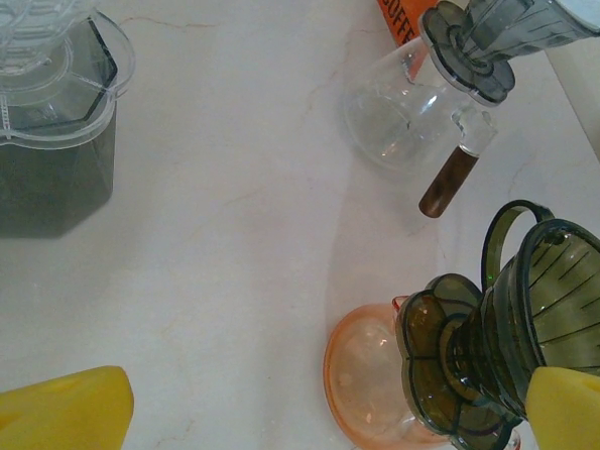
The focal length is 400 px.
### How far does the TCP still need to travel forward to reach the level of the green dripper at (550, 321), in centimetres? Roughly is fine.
Looking down the gripper's axis, the fingertips are behind the green dripper at (550, 321) by 10 cm.

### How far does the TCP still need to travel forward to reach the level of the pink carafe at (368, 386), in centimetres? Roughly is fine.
Looking down the gripper's axis, the fingertips are behind the pink carafe at (368, 386) by 14 cm.

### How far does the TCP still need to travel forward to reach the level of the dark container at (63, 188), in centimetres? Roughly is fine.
Looking down the gripper's axis, the fingertips are behind the dark container at (63, 188) by 11 cm.

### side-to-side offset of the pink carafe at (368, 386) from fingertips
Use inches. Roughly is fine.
Measured sideways from the fingers, the position of the pink carafe at (368, 386) is 1 in to the right.

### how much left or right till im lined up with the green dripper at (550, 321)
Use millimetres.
The horizontal offset in the image from the tool tip to the green dripper at (550, 321) is 118 mm to the right.

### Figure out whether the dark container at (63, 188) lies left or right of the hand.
To center on the dark container at (63, 188), the arm must translate left.

